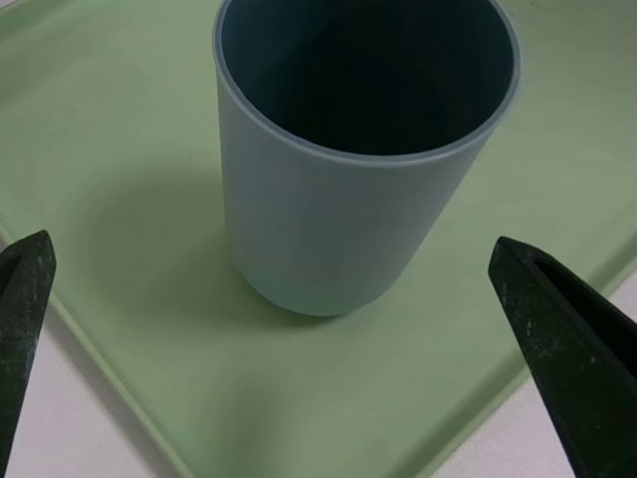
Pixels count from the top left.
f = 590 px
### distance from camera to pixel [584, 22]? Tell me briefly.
Pixel [584, 22] appears at a camera distance of 31.5 cm.

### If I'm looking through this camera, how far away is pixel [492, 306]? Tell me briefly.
The distance from the camera to pixel [492, 306] is 23.1 cm.

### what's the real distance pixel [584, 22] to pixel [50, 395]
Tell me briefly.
From pixel [584, 22] to pixel [50, 395] it is 30.0 cm.

